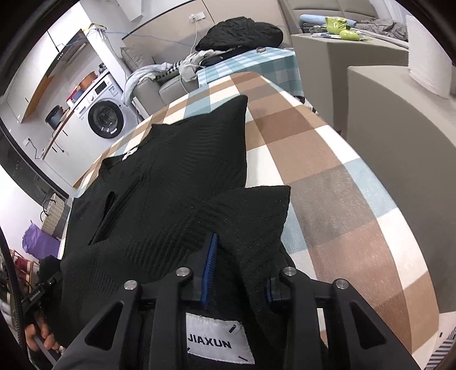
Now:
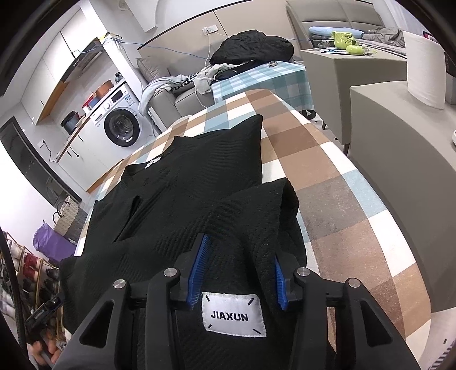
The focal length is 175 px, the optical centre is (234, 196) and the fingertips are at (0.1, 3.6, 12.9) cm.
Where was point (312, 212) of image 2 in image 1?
[309, 210]
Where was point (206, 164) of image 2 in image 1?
[181, 154]
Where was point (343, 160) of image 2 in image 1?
[344, 147]
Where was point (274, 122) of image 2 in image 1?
[261, 104]
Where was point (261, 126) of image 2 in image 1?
[245, 108]
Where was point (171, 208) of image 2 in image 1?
[142, 208]
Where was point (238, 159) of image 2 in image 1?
[218, 146]
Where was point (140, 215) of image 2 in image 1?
[113, 213]
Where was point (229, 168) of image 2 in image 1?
[209, 157]
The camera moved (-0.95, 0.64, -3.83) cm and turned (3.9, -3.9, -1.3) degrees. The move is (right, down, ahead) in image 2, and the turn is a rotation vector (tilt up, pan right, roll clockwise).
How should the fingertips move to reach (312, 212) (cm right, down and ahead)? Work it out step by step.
In image 1: (309, 210)
Lens distortion: small
Without the rotation = (309, 210) rotated by (-3.9, 3.9, 1.3) degrees = (324, 225)
Disparity in y = 225 - 212 = 13 px
Pixels from centre = 225 - 196 = 29 px
Depth = (focal length * move down - pixels from centre * move ahead) / disparity = (175 * 0.64 - 29 * (-3.83)) / 13 = (112 - (-111.07)) / 13 = 223.07 / 13 = 17.2 cm
Right of the camera ≈ 8.3 cm
Down from the camera ≈ 1.7 cm
Offset = (right, down, depth) - fingertips = (8.3, 1.7, 17.2) - (0.1, 3.6, 12.9) = (8.2, -1.9, 4.3) cm
Would the fingertips close on that exact spot? no
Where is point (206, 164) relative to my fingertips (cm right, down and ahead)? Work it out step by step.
In image 1: (181, 154)
Lens distortion: too large to triangulate
Depth by eye ≈ 26.8 cm
Right of the camera = (x - centre x) * depth / focal length = (206 - 234) * 26.8 / 175 = -4.3 cm
Down from the camera = (y - centre y) * depth / focal length = (164 - 196) * 26.8 / 175 = -4.9 cm
Offset = (right, down, depth) - fingertips = (-4.3, -4.9, 26.8) - (0.1, 3.6, 12.9) = (-4.4, -8.5, 13.9) cm
Would the fingertips close on that exact spot? no
